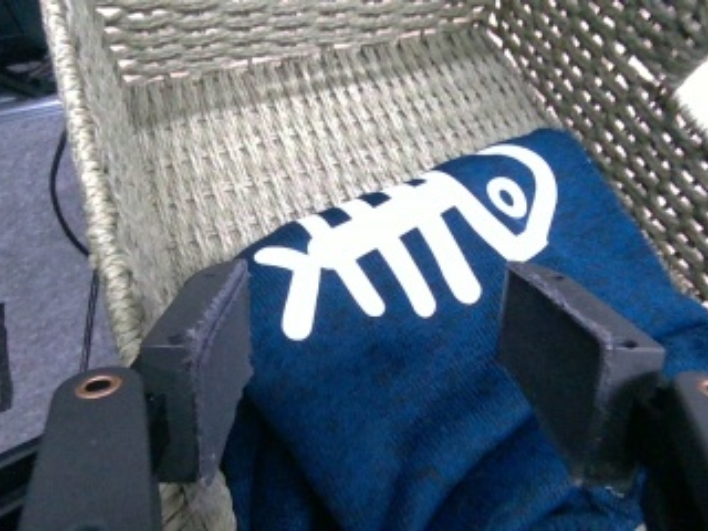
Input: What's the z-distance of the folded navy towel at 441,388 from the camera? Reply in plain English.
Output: Around 185 mm.
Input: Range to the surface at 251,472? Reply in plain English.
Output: About 180 mm.
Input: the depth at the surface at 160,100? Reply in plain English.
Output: I'd say 290 mm.
